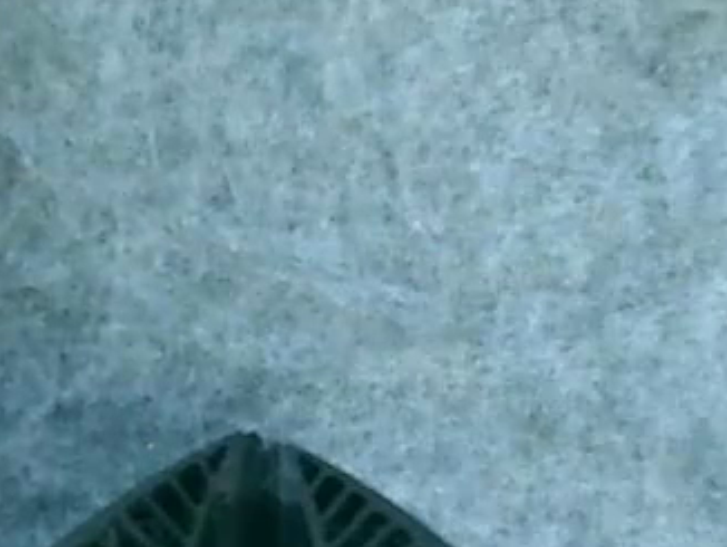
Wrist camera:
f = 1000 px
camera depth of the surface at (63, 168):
5.9 in
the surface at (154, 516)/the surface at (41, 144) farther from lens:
the surface at (41, 144)
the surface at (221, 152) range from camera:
5.9 in
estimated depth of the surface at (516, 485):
5.5 in
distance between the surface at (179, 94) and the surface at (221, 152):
0.5 in
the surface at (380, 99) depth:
5.9 in
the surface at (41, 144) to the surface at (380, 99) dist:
2.0 in
